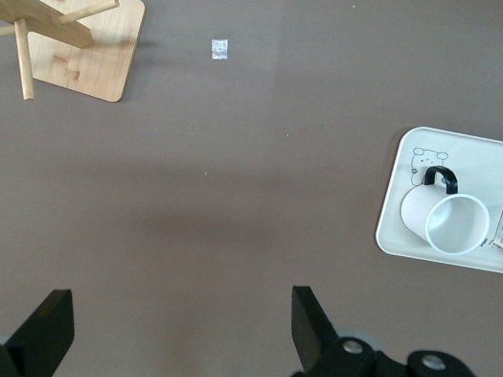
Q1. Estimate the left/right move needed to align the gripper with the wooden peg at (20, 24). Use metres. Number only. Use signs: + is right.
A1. -0.170

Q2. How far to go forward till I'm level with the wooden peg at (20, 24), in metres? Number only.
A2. 0.206

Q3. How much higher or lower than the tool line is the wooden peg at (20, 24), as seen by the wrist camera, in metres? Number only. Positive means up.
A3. 0.171

